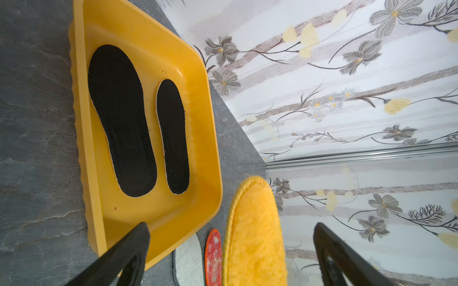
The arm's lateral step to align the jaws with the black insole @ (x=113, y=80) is 0.191 m to the left.
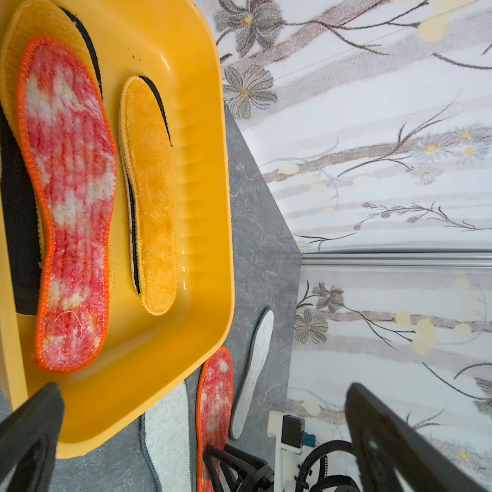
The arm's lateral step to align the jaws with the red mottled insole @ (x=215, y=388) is 0.012 m to the right.
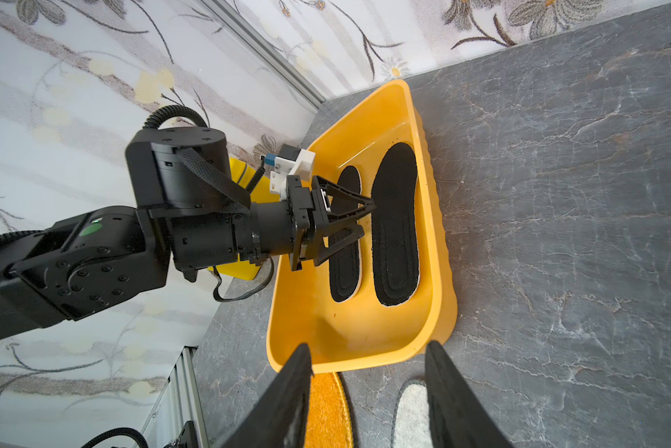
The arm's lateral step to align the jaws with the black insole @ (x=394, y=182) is 0.043 m to the right.
